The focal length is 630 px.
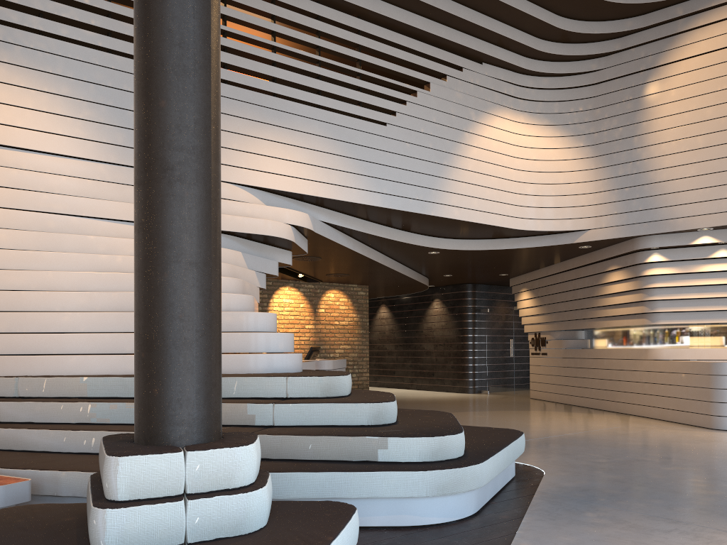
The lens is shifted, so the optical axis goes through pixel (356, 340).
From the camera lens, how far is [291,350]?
5.54 meters

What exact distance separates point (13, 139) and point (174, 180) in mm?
3720

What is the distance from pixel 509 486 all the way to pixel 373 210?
14.0 ft

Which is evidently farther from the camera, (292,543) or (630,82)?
(630,82)

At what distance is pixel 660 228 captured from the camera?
8742mm

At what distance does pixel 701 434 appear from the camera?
788 centimetres

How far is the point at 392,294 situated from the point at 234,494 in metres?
13.9

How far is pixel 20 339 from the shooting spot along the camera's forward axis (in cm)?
516

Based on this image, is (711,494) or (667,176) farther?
(667,176)

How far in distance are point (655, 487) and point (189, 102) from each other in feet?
14.4

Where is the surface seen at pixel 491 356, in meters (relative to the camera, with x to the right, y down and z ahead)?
(3.27, 0.40, 15.13)

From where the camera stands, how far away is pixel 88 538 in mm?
2519

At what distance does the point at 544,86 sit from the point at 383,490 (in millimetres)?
7886

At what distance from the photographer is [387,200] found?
25.9ft

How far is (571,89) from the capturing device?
9.48m

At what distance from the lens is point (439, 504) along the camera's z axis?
3.91 meters

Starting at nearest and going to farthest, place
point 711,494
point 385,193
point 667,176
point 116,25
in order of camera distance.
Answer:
point 711,494 < point 116,25 < point 385,193 < point 667,176

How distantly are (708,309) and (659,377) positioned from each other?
120 cm

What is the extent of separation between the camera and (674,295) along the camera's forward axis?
30.2 feet

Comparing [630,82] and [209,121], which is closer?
[209,121]

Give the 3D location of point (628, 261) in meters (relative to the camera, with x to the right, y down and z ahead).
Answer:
(4.15, -1.20, 9.54)

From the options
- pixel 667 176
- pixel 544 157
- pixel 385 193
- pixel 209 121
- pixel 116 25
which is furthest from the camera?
pixel 544 157

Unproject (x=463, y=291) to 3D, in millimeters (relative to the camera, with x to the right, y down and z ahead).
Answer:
(2629, -1202, 15379)
